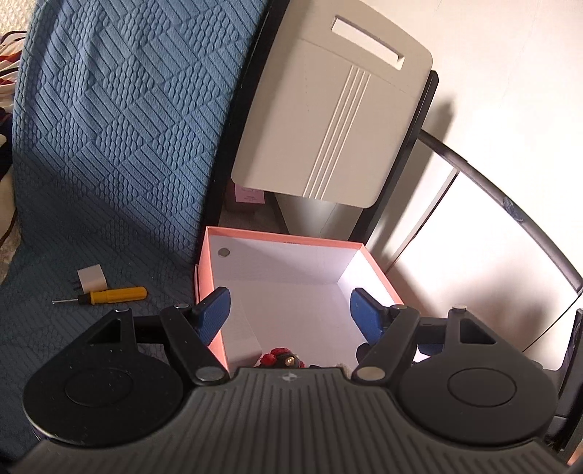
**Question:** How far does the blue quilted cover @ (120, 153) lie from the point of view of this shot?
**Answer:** 32.0 centimetres.

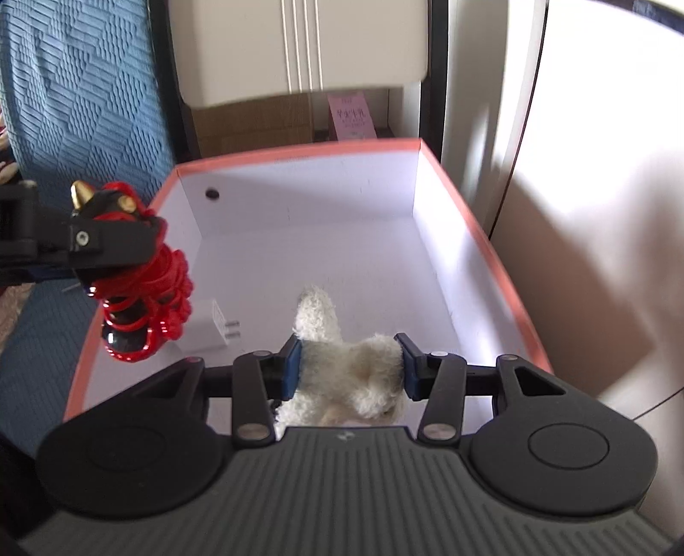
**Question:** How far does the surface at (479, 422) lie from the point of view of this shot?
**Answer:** 23.2 centimetres.

